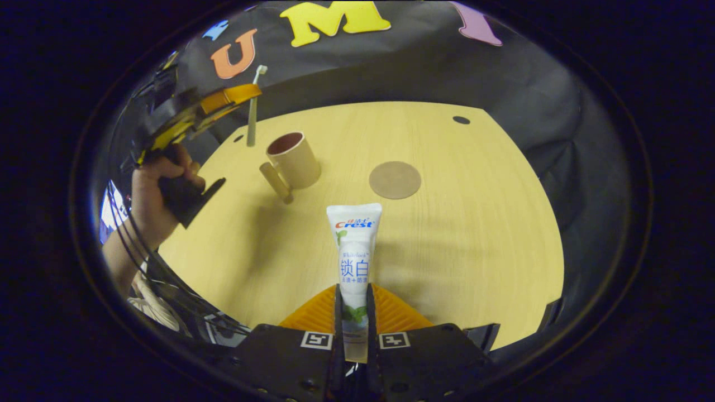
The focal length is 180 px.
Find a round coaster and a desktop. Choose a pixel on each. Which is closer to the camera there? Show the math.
Round coaster: at (395, 180), depth ~ 29.8 cm
Desktop: at (475, 223), depth ~ 22.9 cm
Depths: 22.9 < 29.8
Closer to the camera: desktop
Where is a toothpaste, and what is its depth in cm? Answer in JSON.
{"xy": [354, 240], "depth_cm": 12.7}
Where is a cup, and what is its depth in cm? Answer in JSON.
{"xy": [293, 158], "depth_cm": 26.2}
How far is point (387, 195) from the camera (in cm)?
28.1
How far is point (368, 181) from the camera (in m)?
0.304
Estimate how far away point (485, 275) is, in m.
0.181
